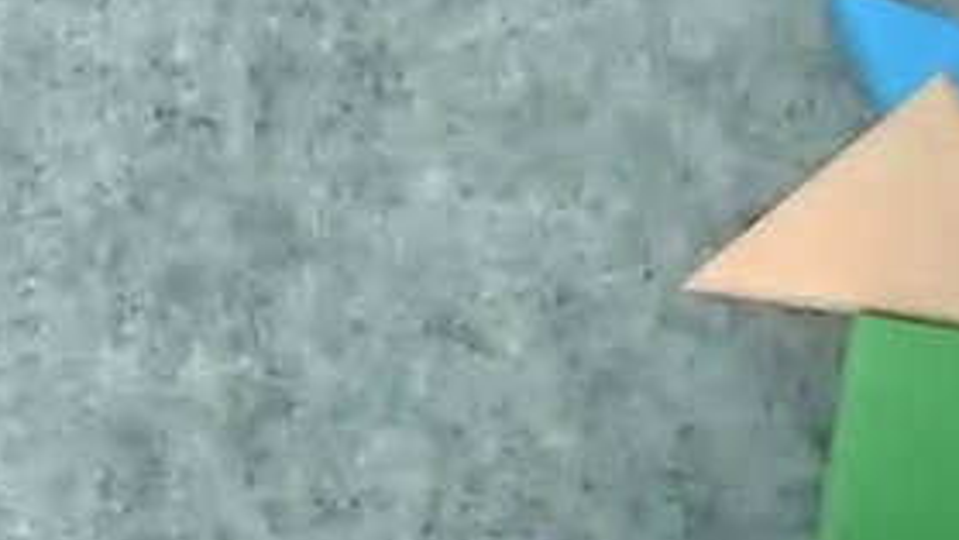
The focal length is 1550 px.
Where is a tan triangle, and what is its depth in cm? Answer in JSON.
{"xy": [922, 225], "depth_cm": 13.9}
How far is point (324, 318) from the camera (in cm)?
15.6
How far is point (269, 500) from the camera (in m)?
0.155
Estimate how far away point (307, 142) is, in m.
0.158
